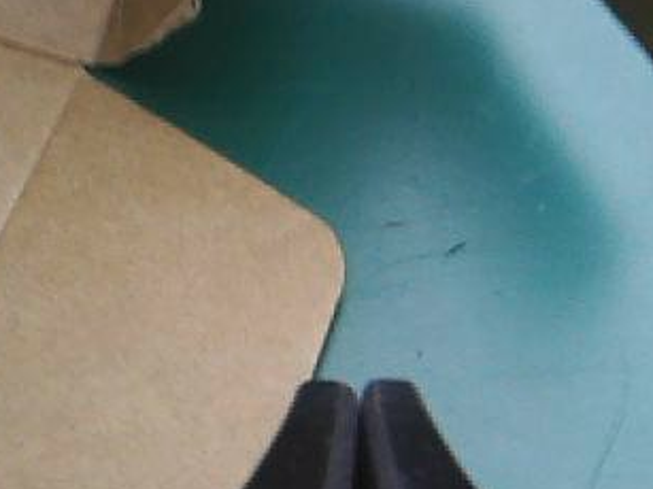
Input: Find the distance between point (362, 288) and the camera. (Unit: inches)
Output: Looking through the camera, point (362, 288) is about 11.8 inches away.
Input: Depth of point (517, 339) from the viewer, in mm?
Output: Point (517, 339) is at a depth of 294 millimetres.
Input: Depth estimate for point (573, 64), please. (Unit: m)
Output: In camera coordinates, point (573, 64) has a depth of 0.329 metres.
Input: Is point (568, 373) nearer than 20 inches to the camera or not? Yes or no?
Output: yes
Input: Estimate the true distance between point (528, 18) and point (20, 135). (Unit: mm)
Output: Straight-line distance, point (528, 18) to point (20, 135): 163 millimetres.
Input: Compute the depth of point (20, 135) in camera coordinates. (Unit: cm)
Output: Point (20, 135) appears at a camera distance of 30.2 centimetres.
